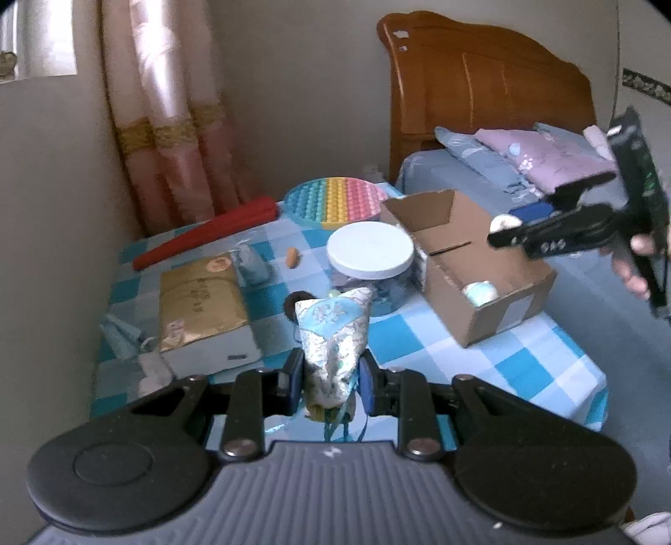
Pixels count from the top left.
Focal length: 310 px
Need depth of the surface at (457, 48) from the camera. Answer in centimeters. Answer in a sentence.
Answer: The distance from the camera to the surface at (457, 48) is 100.2 cm.
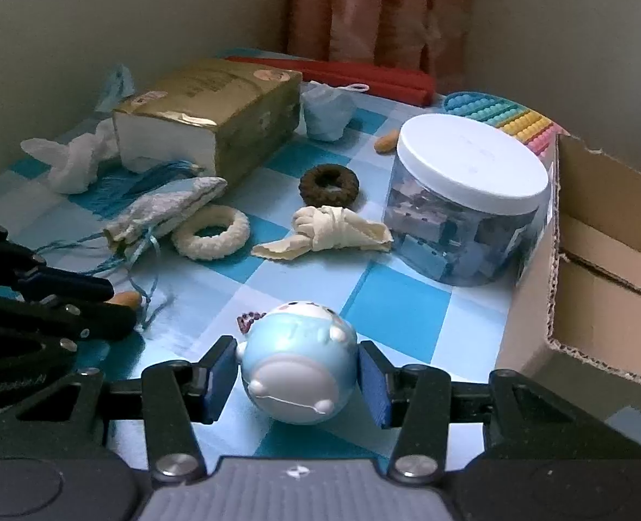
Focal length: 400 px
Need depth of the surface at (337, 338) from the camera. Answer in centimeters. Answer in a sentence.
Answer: The distance from the camera to the surface at (337, 338) is 13.6 cm.
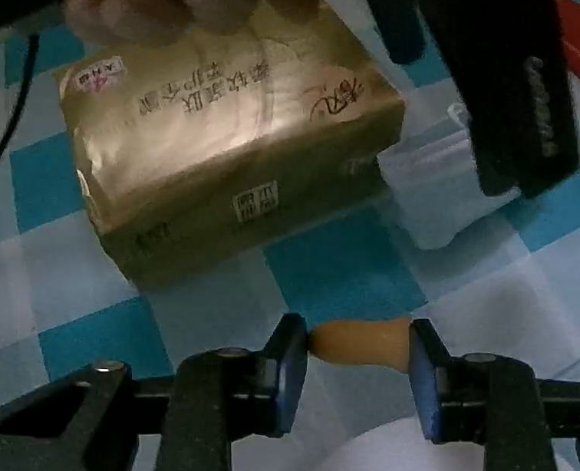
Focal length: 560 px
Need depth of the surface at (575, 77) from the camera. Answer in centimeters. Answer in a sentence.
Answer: The distance from the camera to the surface at (575, 77) is 30.8 cm.
